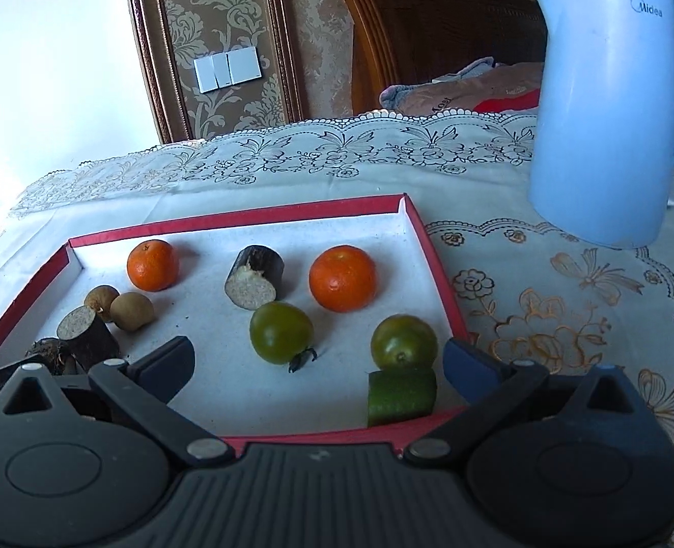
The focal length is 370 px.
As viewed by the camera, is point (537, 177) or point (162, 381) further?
point (537, 177)

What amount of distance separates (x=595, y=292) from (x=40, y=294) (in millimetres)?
434

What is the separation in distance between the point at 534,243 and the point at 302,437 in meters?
0.230

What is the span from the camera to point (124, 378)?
7.6 cm

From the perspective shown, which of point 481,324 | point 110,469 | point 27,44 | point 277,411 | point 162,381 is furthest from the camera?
point 27,44

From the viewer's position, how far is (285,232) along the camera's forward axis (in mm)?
295

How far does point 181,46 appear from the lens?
723 mm

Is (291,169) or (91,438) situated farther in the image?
(291,169)

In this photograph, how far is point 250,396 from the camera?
19.4 centimetres

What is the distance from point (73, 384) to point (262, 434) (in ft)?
0.388

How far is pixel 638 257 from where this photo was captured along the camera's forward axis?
0.791 ft

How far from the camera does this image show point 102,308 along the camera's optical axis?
0.235 meters

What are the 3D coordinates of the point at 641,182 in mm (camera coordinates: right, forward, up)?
(248, 226, 68)

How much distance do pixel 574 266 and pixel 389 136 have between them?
0.336 meters

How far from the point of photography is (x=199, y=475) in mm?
49

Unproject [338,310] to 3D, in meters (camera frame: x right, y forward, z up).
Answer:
(0.001, 0.231, -0.022)

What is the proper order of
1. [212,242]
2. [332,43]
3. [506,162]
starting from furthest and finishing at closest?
[332,43] > [506,162] > [212,242]

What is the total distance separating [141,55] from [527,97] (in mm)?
1172

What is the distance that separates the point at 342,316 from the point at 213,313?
0.088 metres

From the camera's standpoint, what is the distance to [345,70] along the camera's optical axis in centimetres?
110.3

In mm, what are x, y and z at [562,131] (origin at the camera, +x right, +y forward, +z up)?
(187, 256, 112)

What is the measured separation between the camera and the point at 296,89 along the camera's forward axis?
38.54 inches

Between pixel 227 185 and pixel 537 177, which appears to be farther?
pixel 227 185
